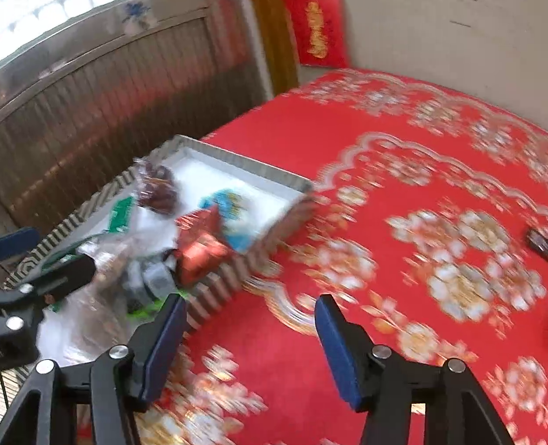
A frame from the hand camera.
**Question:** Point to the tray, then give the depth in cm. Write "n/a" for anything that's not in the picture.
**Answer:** (249, 256), 19.9 centimeters

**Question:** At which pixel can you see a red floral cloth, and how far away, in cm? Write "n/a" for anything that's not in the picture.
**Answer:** (407, 177), 27.0 centimeters

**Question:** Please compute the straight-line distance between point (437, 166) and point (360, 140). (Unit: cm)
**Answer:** 10.7 centimeters

